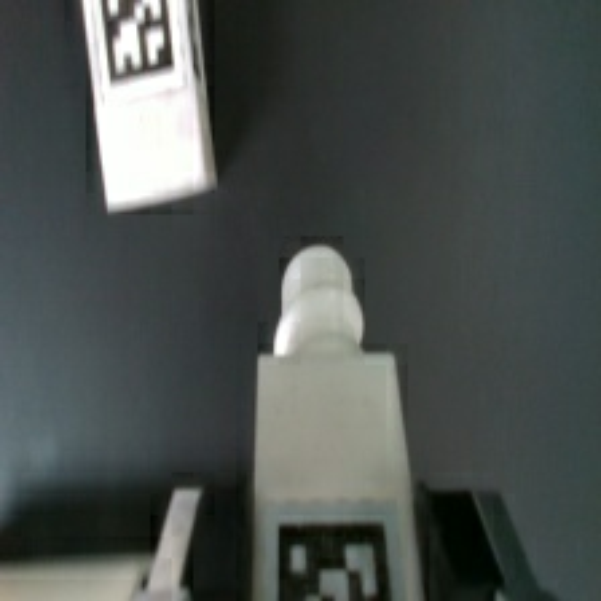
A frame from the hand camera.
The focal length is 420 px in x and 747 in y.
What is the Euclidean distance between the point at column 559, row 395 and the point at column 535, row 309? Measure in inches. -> 1.0 in
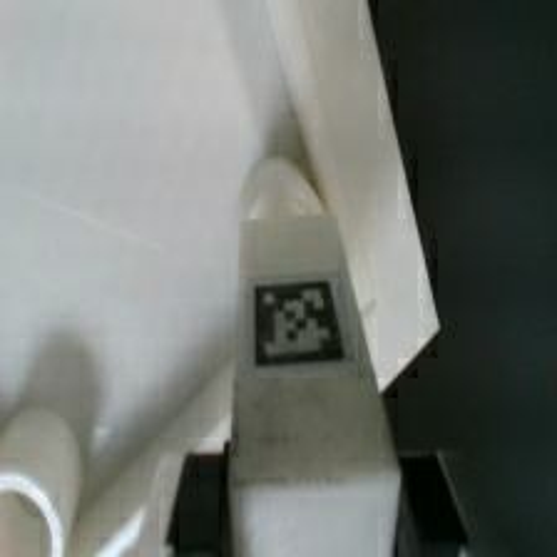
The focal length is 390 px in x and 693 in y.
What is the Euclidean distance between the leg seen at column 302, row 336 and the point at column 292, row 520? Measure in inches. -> 0.9 in
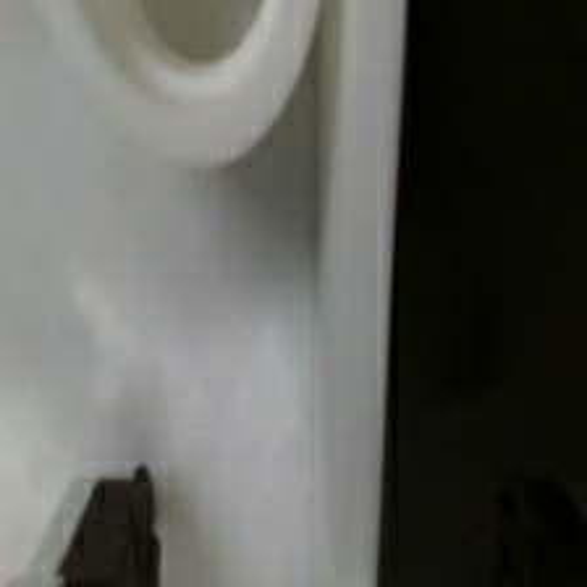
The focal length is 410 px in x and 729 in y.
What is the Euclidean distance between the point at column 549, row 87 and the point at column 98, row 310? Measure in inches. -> 3.7 in
